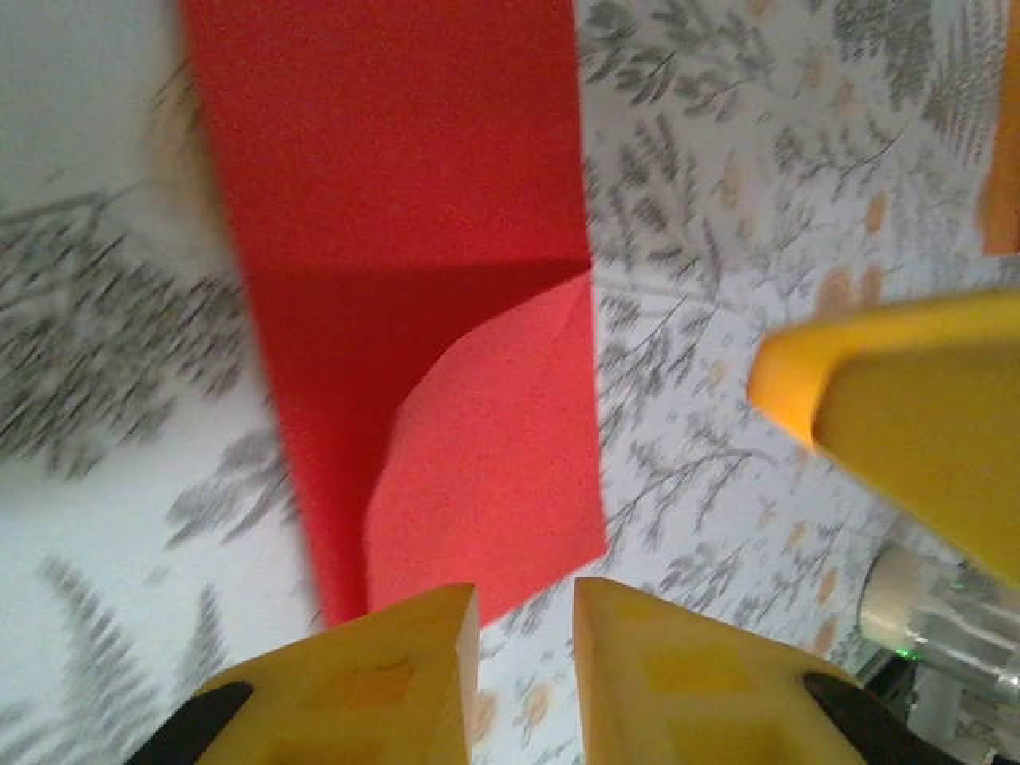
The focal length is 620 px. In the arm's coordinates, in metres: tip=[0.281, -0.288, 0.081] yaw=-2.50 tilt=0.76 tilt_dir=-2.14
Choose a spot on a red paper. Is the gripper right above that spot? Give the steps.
Red paper: at (399, 136)
Where the gripper would land: (339, 495)
Offset right in the picture ≈ 0.019 m
Offset up in the picture ≈ 0.078 m
Picture right, in the arm's axes = (cos(yaw), sin(yaw)) = (cos(-2.50), sin(-2.50)) = (-0.801, -0.598)
Picture up, in the arm's axes = (-sin(yaw), cos(yaw)) = (0.598, -0.801)
Move = offset right × picture right + offset up × picture up = 0.019 × (-0.801, -0.598) + 0.078 × (0.598, -0.801) = (0.031, -0.074) m
New position = tip + move = (0.281, -0.288) + (0.031, -0.074) = (0.312, -0.362) m
Length of the move = √(0.031² + (-0.074)²) = 0.080 m
Lined up (within 0.02 m)? 0.080 ≥ 0.02, so no
